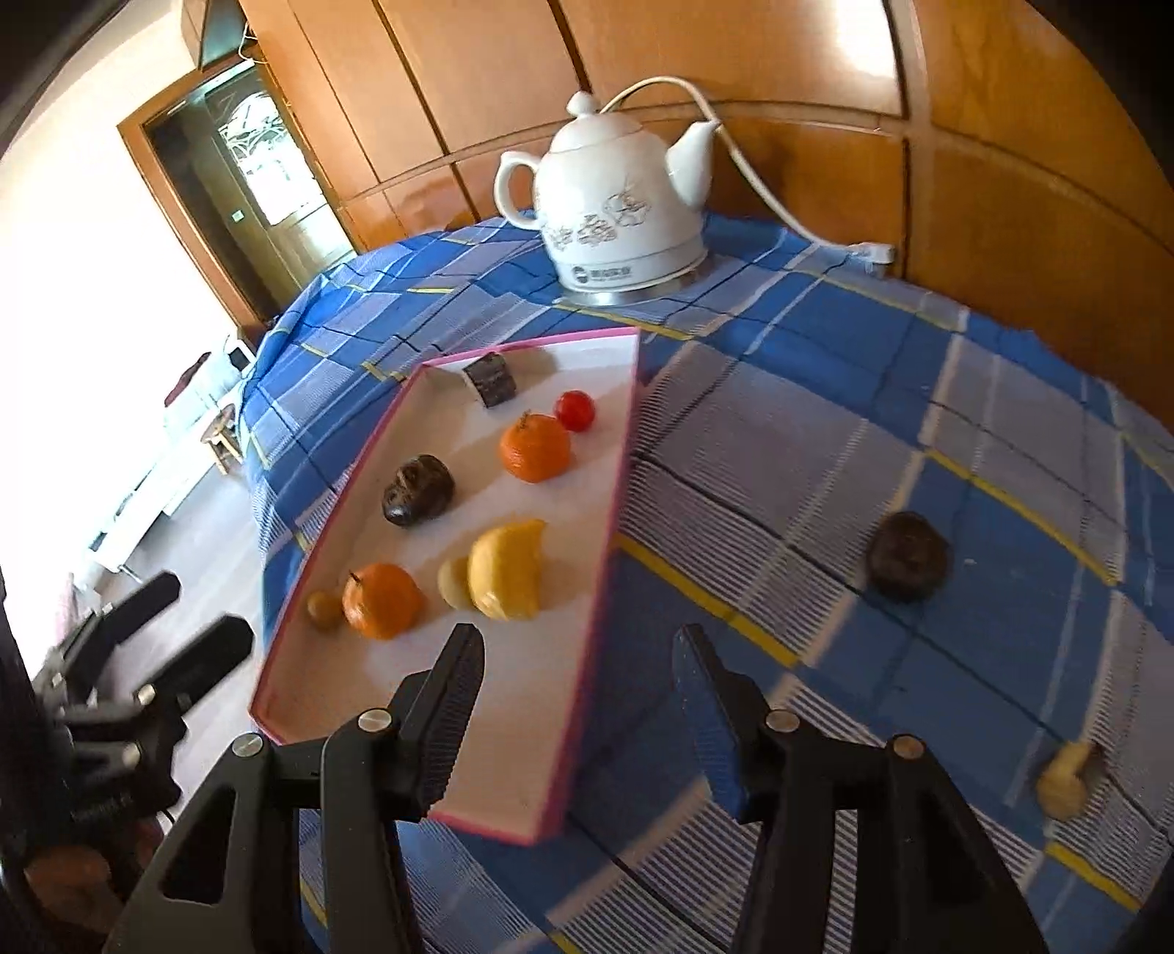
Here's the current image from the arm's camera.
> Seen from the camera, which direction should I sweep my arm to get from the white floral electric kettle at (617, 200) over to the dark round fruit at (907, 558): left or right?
Right.
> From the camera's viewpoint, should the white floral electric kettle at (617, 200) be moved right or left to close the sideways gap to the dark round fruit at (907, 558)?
Right.
